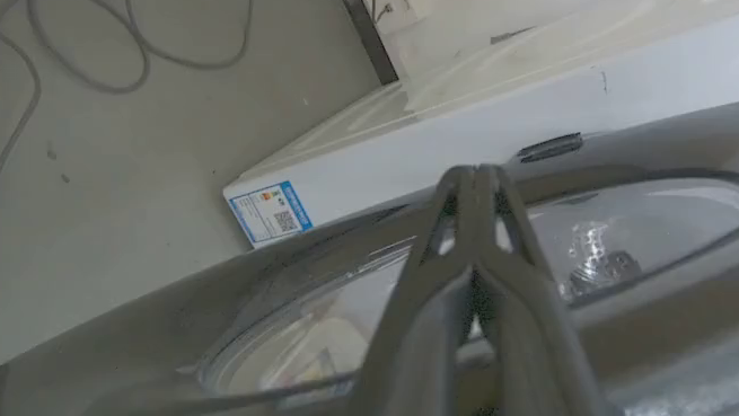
Give the depth of the blue sticker seen at x=271, y=211 relative to the camera. (Unit: m) A rough figure will do. Use a full sentence.
As far as I can tell, the blue sticker seen at x=271, y=211 is 0.76 m from the camera.
Looking at this photo, what's the depth of pixel x=16, y=40? (Unit: m) A rough figure will do. Tell me briefly.
The distance between the lens and pixel x=16, y=40 is 0.66 m.
Work out how far pixel x=353, y=43 is from the camera's viewpoint. (Unit: m) A rough figure will do. Use a full sentence.
From the viewpoint of this photo, pixel x=353, y=43 is 1.14 m away.
From the camera's viewpoint, is pixel x=733, y=38 closer in than pixel x=227, y=111? Return a boolean.
true
How far would I have to move to get from pixel x=314, y=124 to the blue sticker seen at x=271, y=211 in a straight line? (Unit: m) A rough figure will do. Use a full sentence.
distance from pixel x=314, y=124 to the blue sticker seen at x=271, y=211 is roughly 0.28 m
distance camera pixel x=412, y=143
(Unit: m) A rough figure will do. Tell me briefly.
In camera coordinates, pixel x=412, y=143 has a depth of 0.63 m.
please estimate depth for pixel x=283, y=108
(Unit: m) A rough figure will do. Tell me briefly.
The distance between the lens and pixel x=283, y=108 is 0.95 m.
